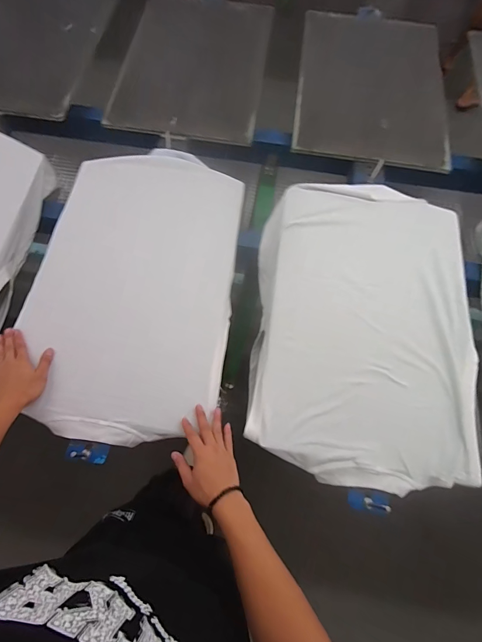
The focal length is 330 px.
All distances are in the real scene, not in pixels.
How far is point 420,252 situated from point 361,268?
13.7 centimetres

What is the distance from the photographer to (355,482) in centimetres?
58.5

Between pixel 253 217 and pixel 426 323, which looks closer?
pixel 426 323

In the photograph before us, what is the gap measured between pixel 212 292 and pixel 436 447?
1.695ft

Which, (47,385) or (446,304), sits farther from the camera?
(446,304)

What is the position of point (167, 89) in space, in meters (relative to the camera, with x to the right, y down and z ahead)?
(-0.197, -0.603, 0.885)

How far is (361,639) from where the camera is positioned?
126.8cm

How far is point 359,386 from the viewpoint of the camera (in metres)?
0.650

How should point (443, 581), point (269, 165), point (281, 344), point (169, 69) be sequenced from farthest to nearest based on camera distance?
1. point (443, 581)
2. point (269, 165)
3. point (169, 69)
4. point (281, 344)

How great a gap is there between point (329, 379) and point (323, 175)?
65.8 centimetres

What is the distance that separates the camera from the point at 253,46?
102.7 centimetres

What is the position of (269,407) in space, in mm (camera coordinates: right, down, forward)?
(49, 166, 610)

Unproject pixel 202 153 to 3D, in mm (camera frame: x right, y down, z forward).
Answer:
(-116, -471, 956)

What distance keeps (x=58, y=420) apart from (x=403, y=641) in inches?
60.92

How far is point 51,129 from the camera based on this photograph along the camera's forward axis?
0.971 m

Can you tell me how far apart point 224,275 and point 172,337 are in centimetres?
17.9

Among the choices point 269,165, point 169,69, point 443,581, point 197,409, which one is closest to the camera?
point 197,409

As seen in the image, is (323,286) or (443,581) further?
(443,581)

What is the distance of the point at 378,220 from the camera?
793 millimetres

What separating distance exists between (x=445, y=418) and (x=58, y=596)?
0.652 meters

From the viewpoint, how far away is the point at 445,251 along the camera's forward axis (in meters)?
0.785

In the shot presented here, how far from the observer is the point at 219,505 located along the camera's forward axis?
46.0 centimetres

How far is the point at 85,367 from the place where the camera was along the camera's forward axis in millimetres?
614
